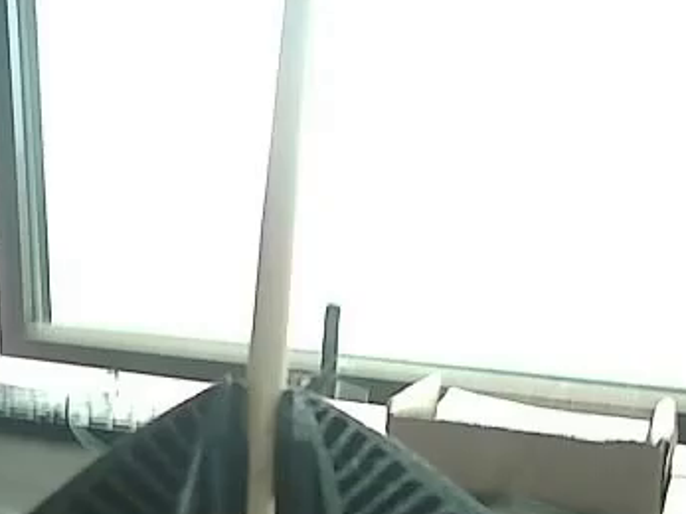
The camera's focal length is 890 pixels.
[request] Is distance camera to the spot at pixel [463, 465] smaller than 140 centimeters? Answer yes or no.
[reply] Yes
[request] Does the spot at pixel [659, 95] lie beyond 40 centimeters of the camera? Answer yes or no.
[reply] Yes
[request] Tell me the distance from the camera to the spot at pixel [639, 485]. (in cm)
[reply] 56.9 centimeters or so.
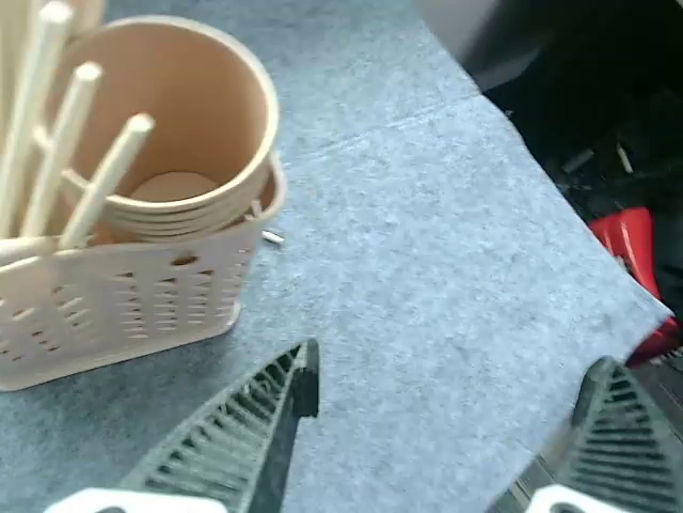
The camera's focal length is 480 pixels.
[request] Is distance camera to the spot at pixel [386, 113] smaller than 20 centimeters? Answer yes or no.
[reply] No
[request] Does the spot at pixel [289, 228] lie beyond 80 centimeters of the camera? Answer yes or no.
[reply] No
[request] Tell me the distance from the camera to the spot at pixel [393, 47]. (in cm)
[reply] 45.6 centimeters or so.
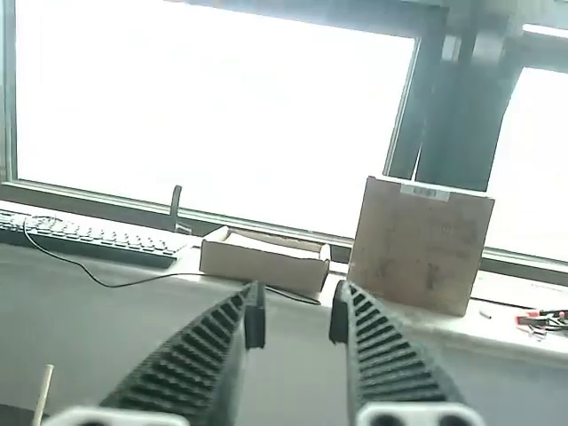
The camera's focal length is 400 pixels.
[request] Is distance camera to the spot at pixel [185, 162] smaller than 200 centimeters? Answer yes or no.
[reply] Yes
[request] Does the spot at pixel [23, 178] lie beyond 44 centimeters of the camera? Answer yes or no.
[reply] Yes
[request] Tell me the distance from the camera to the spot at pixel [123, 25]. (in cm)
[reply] 92.3 centimeters or so.
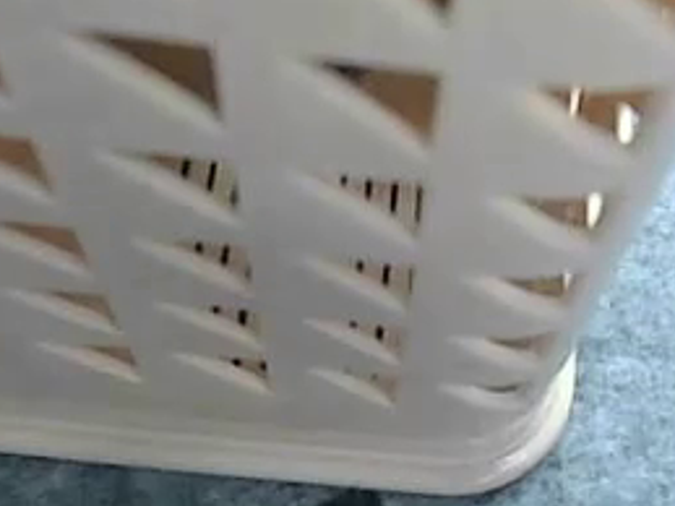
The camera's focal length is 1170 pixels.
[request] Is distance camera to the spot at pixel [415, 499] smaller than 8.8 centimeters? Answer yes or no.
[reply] No
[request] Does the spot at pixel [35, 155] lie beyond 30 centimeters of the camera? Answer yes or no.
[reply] No
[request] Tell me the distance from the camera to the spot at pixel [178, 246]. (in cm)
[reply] 12.0 centimeters or so.
